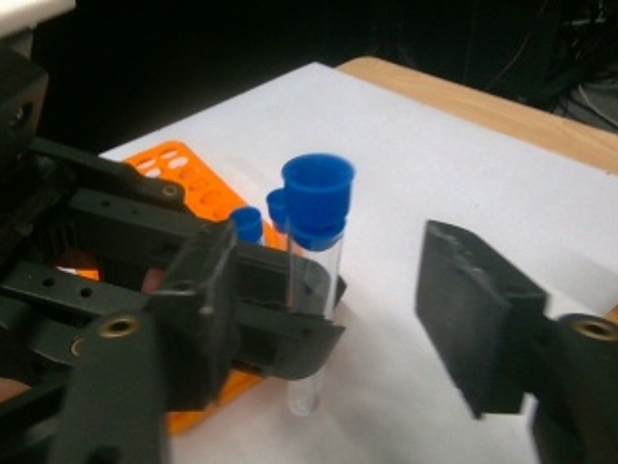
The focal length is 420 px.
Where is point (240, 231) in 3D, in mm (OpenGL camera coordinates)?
(-32, 0, -193)

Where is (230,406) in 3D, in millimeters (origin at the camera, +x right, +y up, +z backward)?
(-47, -104, -248)

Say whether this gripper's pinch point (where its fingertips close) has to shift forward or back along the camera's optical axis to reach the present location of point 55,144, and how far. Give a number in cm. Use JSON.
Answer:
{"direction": "forward", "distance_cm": 3.1}

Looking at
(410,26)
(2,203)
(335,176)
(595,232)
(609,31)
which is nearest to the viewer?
(335,176)

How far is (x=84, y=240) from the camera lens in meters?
0.138

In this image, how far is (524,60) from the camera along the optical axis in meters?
1.436

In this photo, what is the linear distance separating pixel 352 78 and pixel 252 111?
0.474 feet

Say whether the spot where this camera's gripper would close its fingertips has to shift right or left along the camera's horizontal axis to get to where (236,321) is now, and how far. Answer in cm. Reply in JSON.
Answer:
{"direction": "left", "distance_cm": 2.2}

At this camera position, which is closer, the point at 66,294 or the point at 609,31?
the point at 66,294

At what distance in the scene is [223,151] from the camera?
463 millimetres

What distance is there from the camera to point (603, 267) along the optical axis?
295 mm

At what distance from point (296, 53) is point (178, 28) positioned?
1.482 feet

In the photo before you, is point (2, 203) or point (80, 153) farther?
point (80, 153)

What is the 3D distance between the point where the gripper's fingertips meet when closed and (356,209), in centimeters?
25.8

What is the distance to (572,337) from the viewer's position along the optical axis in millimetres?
65

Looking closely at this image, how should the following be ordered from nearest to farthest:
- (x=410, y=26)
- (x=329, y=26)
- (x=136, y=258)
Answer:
1. (x=136, y=258)
2. (x=329, y=26)
3. (x=410, y=26)

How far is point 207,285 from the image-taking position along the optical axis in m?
0.071

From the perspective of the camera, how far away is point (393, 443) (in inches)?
8.85

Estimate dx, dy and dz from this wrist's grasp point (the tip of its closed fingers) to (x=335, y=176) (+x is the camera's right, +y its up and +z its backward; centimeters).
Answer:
(0.3, 1.9, 1.5)

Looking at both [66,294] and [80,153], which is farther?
[80,153]

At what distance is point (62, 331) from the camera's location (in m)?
0.102

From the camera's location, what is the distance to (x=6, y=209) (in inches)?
4.65

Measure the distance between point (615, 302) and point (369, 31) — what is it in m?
1.488

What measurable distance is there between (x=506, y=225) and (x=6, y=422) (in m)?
0.340

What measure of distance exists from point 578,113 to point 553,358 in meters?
1.874

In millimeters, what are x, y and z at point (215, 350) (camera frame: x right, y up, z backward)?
(-17, -22, -76)

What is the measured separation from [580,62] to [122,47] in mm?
1666
